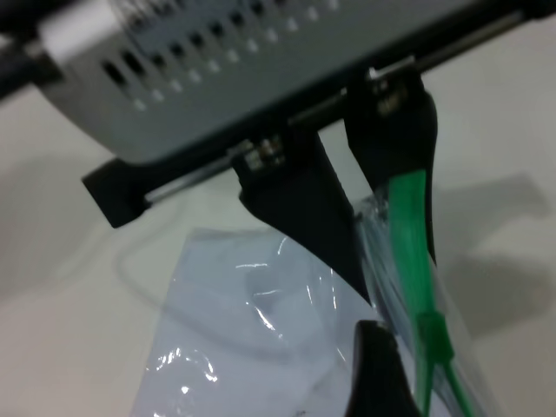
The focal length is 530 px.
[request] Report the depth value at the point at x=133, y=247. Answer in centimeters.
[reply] Approx. 31.1 centimeters.
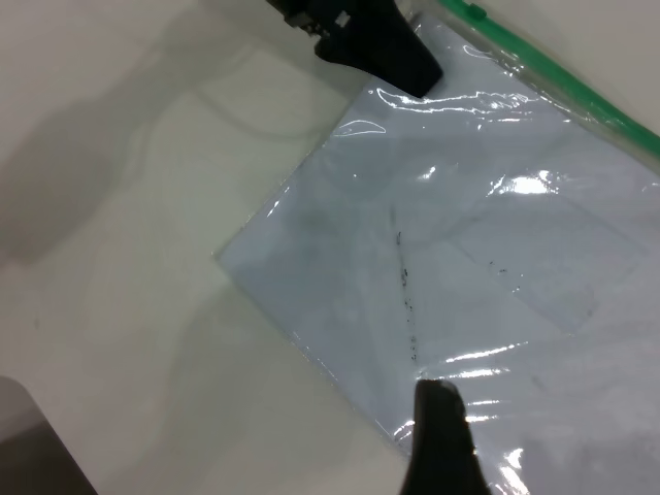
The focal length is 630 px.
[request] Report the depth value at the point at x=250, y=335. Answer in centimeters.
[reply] Approx. 40.1 centimeters.
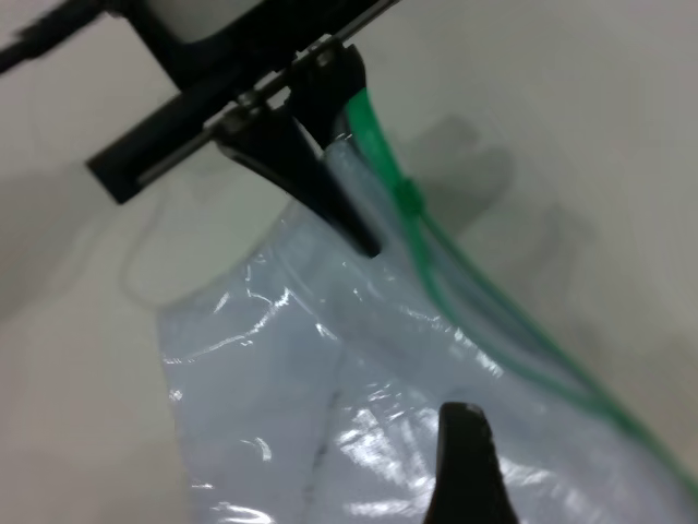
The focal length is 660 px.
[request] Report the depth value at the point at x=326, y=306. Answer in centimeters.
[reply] Approx. 34.6 centimeters.
